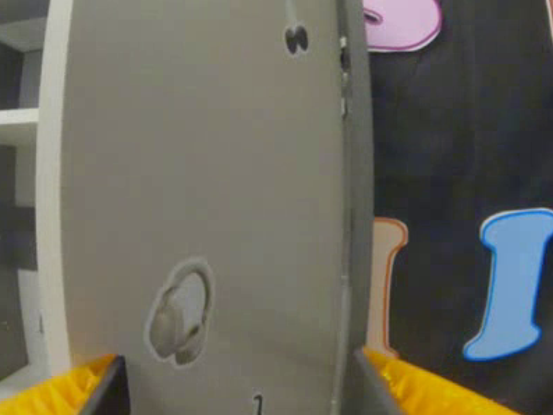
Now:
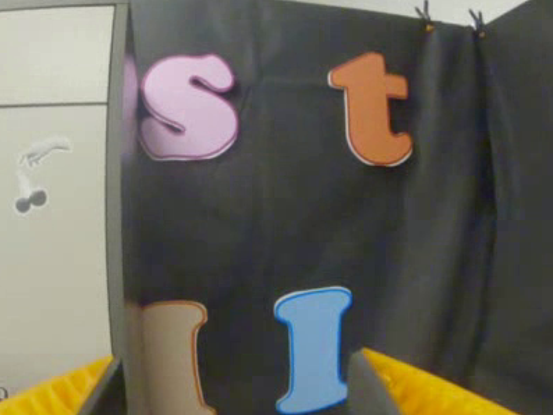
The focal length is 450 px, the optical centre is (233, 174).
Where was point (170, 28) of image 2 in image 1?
out of view
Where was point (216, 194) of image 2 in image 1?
[421, 92]
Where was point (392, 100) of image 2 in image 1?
out of view
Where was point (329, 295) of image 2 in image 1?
[536, 218]
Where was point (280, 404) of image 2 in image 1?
[468, 348]
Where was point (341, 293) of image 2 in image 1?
[548, 216]
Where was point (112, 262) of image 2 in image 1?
[361, 147]
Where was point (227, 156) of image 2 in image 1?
[431, 50]
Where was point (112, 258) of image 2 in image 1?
[361, 141]
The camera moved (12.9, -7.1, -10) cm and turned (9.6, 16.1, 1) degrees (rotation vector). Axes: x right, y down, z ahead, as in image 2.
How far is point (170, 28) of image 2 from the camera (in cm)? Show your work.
Same point in image 1: out of view, so can't triangulate
Depth by eye ≈ 88.4 cm
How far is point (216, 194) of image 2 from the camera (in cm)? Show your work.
Same point in image 1: (421, 92)
Lens distortion: too large to triangulate
Depth by eye ≈ 81.8 cm
